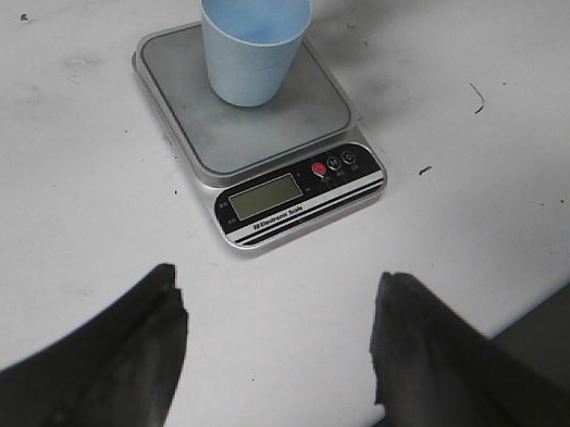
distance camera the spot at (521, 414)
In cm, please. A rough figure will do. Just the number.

7

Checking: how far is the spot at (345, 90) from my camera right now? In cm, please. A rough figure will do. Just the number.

49

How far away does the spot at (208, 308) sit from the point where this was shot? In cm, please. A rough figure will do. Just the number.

38

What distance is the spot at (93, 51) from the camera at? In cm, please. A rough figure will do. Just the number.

46

